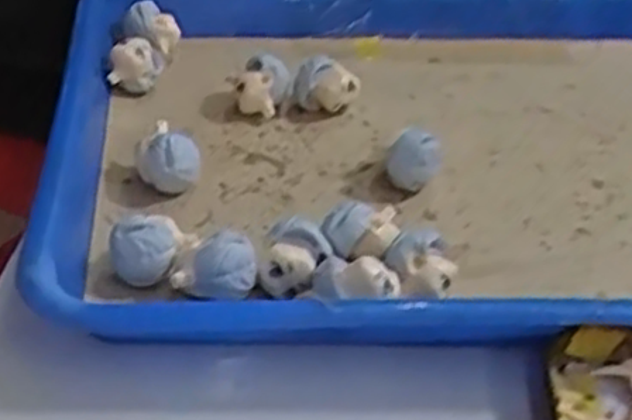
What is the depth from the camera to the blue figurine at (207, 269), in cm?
31.5
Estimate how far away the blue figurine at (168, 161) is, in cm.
36.9
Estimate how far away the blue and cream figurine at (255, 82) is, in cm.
41.3
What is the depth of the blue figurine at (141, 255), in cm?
32.5
